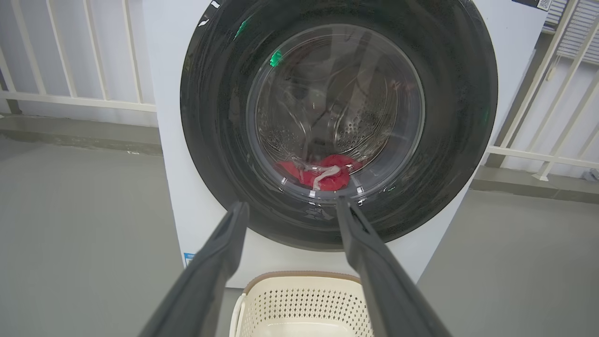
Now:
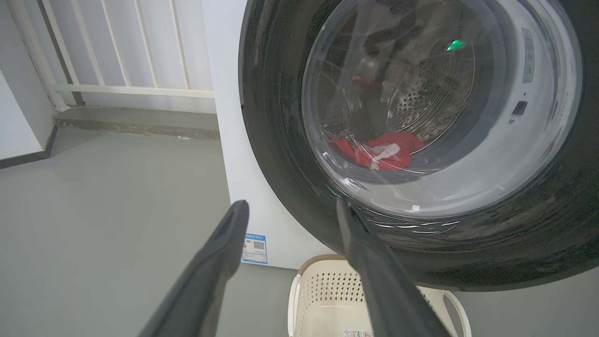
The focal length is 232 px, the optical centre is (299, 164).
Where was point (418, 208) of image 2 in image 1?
hidden
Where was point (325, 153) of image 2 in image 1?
[271, 171]
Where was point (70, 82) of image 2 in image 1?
[5, 89]
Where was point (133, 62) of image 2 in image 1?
[81, 72]
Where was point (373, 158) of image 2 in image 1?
[316, 178]
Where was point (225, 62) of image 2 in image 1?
[170, 84]
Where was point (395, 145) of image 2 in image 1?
[335, 167]
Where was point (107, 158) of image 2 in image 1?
[43, 174]
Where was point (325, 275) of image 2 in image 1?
[273, 292]
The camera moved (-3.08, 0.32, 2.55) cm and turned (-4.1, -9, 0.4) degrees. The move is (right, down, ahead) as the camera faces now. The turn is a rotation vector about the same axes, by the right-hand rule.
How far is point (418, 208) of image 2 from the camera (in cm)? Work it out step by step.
Match in image 1: hidden, so can't triangulate
Depth by eye: about 43.7 cm
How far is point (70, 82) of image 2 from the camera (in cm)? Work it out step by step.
Match in image 1: (5, 89)
Lens distortion: too large to triangulate
Depth by eye: about 110.4 cm
